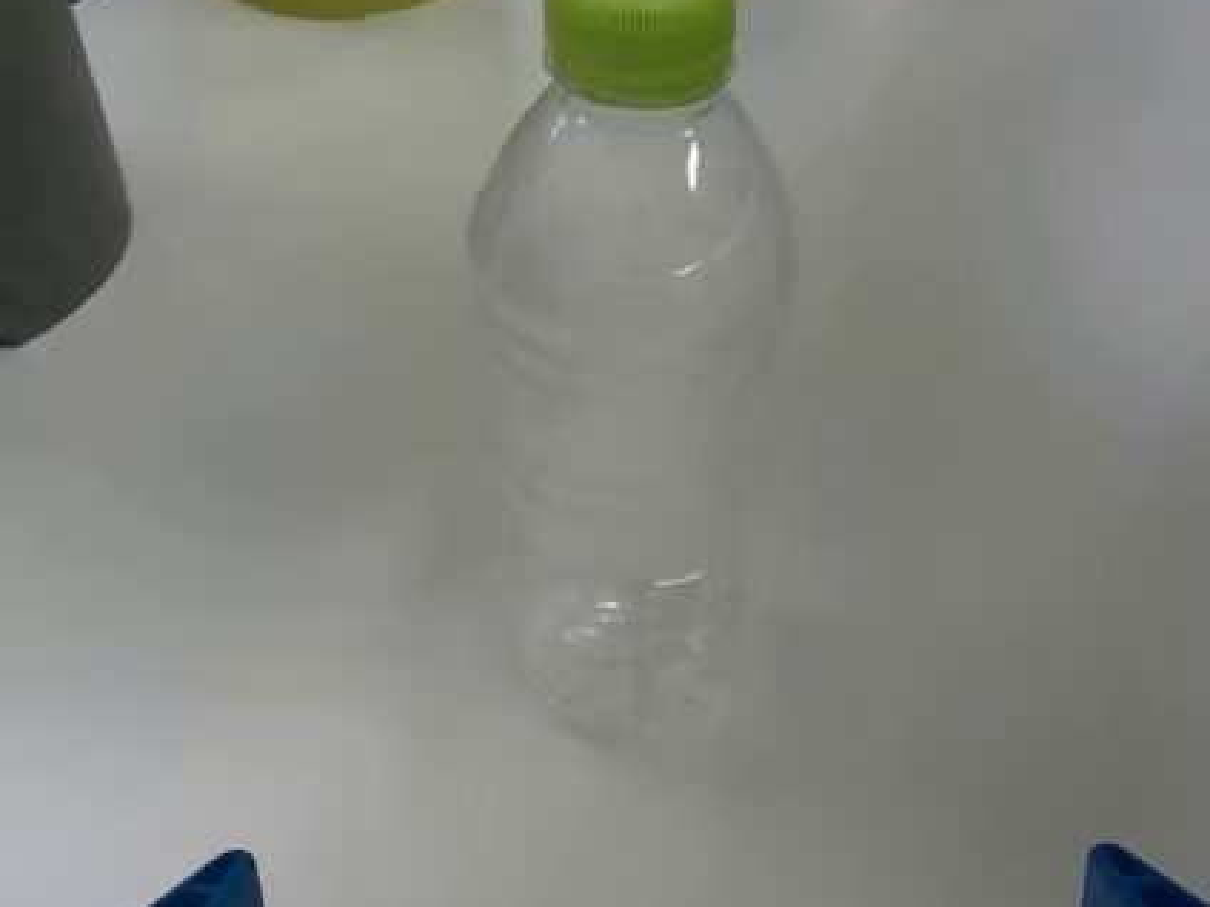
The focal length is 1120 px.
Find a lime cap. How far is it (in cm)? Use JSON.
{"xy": [640, 15], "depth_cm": 17.1}
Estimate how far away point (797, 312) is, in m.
0.444
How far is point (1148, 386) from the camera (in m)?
0.428
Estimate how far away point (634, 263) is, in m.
0.194
